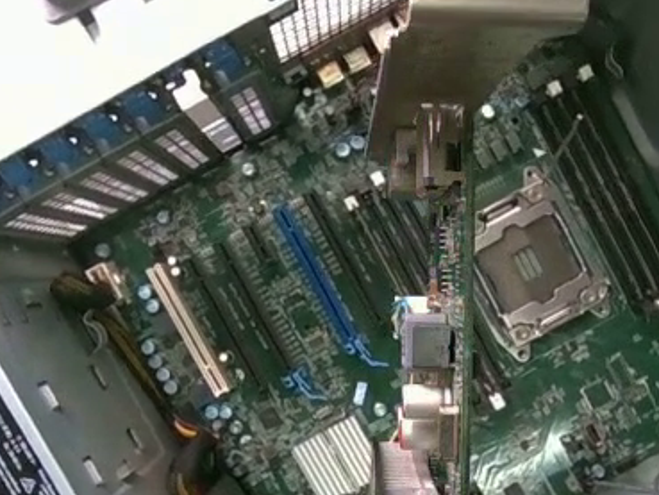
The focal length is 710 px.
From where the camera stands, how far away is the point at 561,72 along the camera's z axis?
16.72 inches

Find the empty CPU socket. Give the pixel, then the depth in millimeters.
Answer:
(527,249), 421 millimeters

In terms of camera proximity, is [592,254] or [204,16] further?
[592,254]

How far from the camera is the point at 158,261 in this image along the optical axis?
0.43 m

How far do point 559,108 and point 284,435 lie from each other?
0.843 feet

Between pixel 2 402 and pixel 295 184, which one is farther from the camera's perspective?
pixel 295 184

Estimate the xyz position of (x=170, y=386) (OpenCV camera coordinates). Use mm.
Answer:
(-95, 83, 418)

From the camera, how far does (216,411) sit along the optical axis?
1.369ft

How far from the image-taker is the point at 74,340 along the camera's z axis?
368 millimetres

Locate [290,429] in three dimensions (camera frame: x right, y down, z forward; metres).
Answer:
(-0.024, 0.111, 0.421)

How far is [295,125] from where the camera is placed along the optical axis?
43.2 cm

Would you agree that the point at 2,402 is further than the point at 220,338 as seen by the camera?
No

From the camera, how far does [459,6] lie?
9.4 centimetres

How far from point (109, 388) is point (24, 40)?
231 mm

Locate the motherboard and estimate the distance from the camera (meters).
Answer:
(586, 367), 0.417 meters

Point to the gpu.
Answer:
(454, 404)

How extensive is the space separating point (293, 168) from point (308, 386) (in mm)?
131

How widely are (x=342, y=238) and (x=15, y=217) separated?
178mm

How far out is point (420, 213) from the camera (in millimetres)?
424

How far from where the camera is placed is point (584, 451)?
41.5cm
